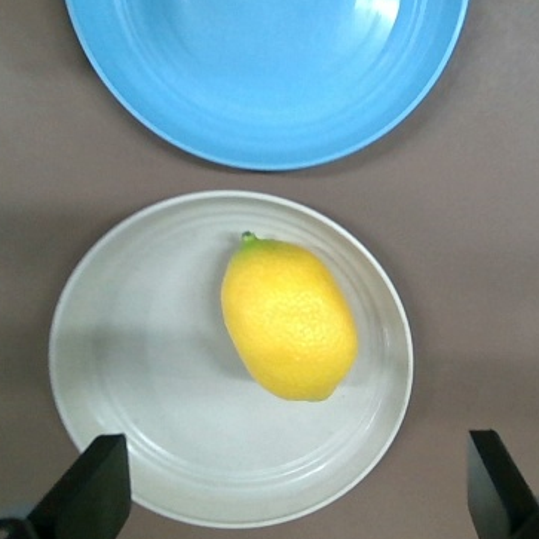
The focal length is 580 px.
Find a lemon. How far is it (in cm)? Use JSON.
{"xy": [288, 319], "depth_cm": 27.0}
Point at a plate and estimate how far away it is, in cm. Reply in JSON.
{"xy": [141, 385], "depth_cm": 33.2}
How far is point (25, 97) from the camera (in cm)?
30.6
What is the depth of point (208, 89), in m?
0.300
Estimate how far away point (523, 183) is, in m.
0.323
